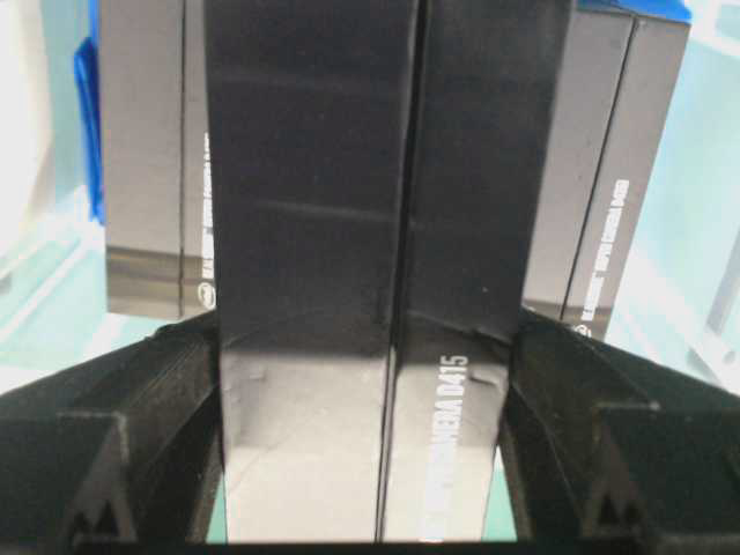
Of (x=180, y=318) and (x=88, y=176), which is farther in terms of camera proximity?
(x=88, y=176)

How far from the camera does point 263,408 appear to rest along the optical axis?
137 mm

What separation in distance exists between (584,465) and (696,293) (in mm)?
282

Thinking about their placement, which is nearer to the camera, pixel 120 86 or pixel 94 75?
pixel 120 86

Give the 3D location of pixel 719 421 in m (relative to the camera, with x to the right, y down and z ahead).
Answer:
(0.042, 0.016, 0.088)

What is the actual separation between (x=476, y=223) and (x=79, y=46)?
11.25 inches

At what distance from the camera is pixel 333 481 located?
146mm

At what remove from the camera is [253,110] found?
0.353ft

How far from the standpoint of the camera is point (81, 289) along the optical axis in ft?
1.223

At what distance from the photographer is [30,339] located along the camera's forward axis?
33.5 centimetres

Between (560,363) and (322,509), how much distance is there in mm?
65

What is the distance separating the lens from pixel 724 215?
13.78 inches

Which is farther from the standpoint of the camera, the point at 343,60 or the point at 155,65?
the point at 155,65

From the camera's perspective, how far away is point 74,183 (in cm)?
36.5

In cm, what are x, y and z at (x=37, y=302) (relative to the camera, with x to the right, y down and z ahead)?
(-15.2, 0.7, 34.8)

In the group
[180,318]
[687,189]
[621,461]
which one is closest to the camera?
[621,461]

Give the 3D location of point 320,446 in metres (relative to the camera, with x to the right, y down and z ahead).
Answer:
(-0.008, 0.030, 0.142)

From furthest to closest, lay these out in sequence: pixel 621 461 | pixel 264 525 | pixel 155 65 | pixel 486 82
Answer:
pixel 155 65
pixel 264 525
pixel 486 82
pixel 621 461

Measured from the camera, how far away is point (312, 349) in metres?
0.131

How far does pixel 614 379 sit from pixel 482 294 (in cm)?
2.9

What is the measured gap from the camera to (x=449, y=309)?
0.413ft
